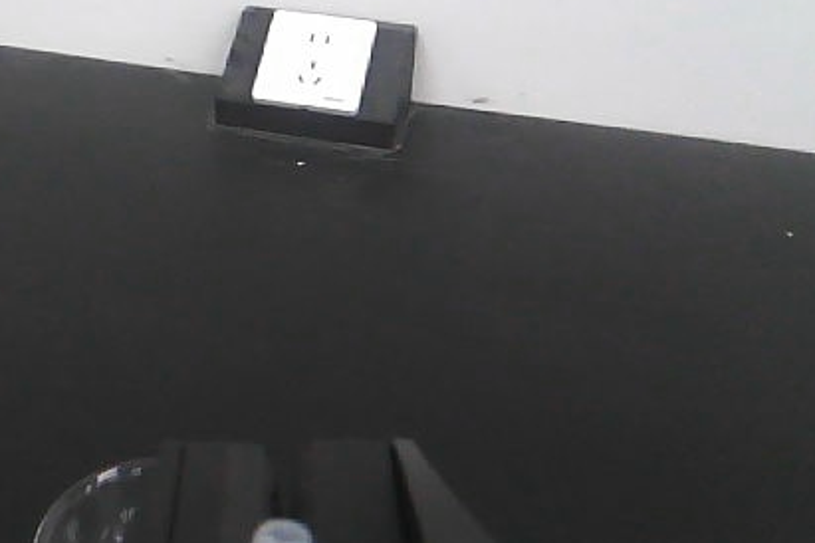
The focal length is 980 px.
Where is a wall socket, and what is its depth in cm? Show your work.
Pixel: (314, 62)
Edge pixels: (263, 54), (367, 68)
Span in pixels = √((367 - 263)² + (68 - 54)²) = 105 px
Actual span ≈ 8.3 cm
Depth = focal length · actual span / span in pixels = 980 · 8.3 / 105 = 77.5 cm
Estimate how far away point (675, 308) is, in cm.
60.1
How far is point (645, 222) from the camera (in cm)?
67.7
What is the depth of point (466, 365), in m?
0.555
